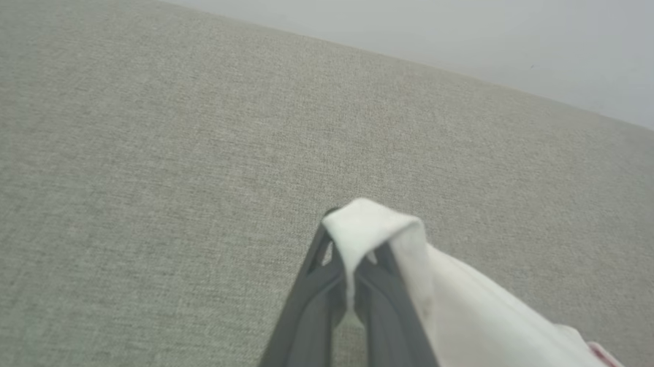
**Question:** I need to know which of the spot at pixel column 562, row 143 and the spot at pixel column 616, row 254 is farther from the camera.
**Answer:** the spot at pixel column 562, row 143

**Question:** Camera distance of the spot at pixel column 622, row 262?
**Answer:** about 202 mm

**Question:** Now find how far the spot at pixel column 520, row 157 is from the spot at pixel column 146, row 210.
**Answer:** about 250 mm

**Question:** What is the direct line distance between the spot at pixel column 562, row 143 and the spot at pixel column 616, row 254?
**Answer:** about 123 mm

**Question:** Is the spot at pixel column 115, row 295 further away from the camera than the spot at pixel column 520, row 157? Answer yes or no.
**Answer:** no

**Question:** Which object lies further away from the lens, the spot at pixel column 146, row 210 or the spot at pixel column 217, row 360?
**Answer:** the spot at pixel column 146, row 210

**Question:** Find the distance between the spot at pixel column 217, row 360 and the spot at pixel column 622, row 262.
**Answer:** about 236 mm

